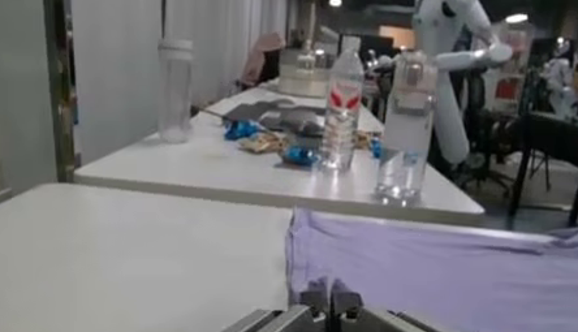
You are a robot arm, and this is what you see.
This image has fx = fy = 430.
**Question:** Estimate the depth separation of the surface at [535, 227] relative to the surface at [249, 208]. Answer in a sentence.
**Answer:** I'd say 2.38m.

**Question:** depth of the surface at [57, 42]
Tell me briefly.
**Answer:** Estimated at 0.63m.

**Question:** Range to the surface at [451, 44]? Tell me briefly.
**Answer:** Roughly 2.10m.

**Question:** Estimate the camera's range to the surface at [540, 228]. Tell me briefly.
**Answer:** Looks like 2.88m.

**Question:** How far into the scene is the surface at [133, 197], counting from the camera? Tell me briefly.
**Answer:** Approximately 0.53m.

